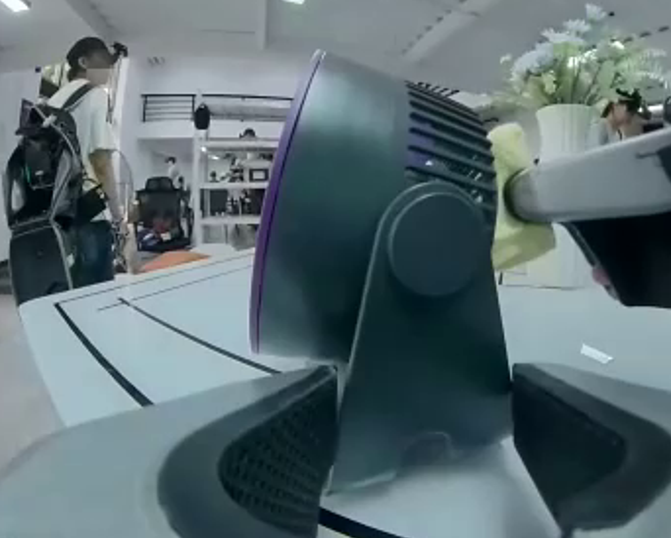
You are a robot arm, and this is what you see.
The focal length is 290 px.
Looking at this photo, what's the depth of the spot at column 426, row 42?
110.0 inches

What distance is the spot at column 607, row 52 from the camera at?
7.0 inches

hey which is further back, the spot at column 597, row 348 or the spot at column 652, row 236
The spot at column 597, row 348

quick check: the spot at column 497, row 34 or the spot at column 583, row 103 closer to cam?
The spot at column 583, row 103

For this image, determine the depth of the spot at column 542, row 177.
3.8 inches

